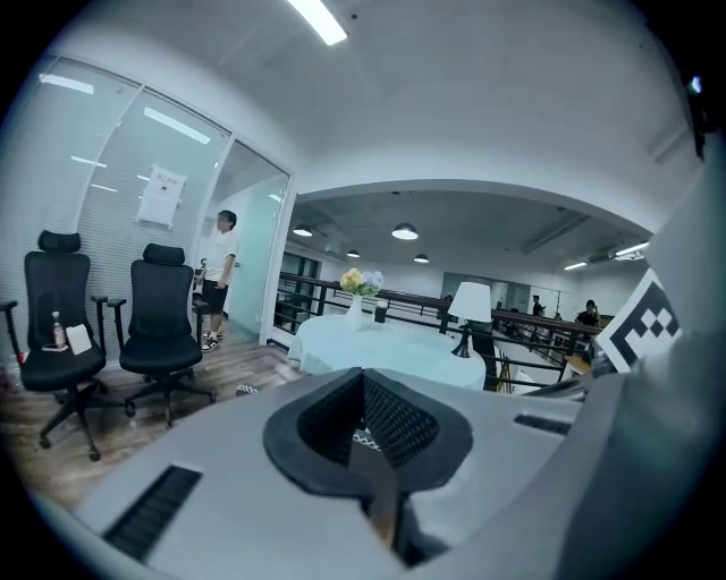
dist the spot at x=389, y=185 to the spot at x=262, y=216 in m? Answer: About 1.81 meters.
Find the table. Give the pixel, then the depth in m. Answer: x=374, y=344, 0.75 meters
